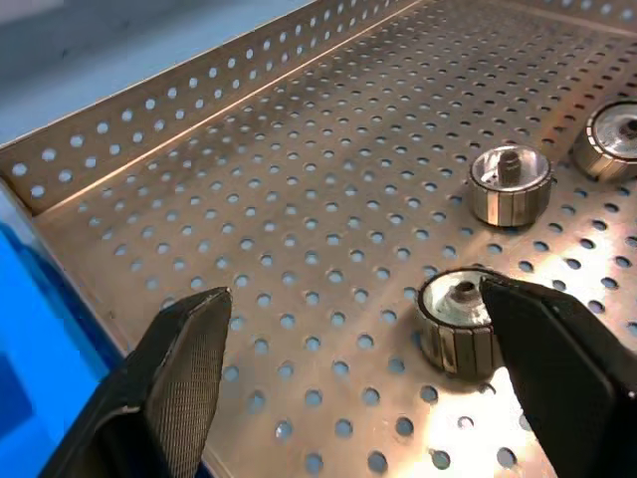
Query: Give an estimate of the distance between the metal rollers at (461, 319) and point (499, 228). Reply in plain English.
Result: 7.7 cm or so.
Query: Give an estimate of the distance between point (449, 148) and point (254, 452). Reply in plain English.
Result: 20.2 cm or so.
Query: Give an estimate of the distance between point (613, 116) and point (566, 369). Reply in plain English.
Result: 20.8 cm or so.
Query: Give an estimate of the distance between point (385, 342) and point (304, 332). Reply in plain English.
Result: 3.7 cm or so.
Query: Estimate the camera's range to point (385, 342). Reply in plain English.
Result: About 17.2 cm.
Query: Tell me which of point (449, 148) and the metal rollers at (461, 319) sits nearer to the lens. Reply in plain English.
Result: The metal rollers at (461, 319) is nearer.
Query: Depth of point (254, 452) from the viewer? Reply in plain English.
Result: Around 14.7 cm.
